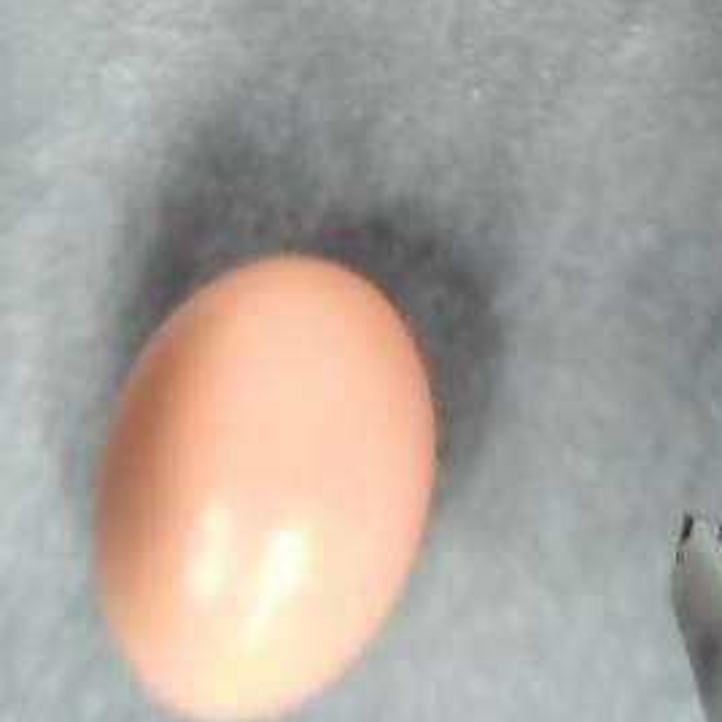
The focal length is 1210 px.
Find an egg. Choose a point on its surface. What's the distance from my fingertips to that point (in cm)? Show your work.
Where the fingertips would meet: pixel (257, 545), depth: about 13.4 cm
Egg: pixel (265, 486), depth: about 14.8 cm
Ahead = object depth - fingertip depth = 14.8 - 13.4 = 1.4 cm
Right of the fingertips: about 0.1 cm
Down from the fingertips: about -0.4 cm
Total distance = sqrt(ahead^2 + right^2 + down^2) = sqrt(1.4^2 + 0.1^2 + (-0.4)^2) = 1.5 cm
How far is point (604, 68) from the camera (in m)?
0.179
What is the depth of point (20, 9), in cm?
19.1
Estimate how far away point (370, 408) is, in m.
0.151
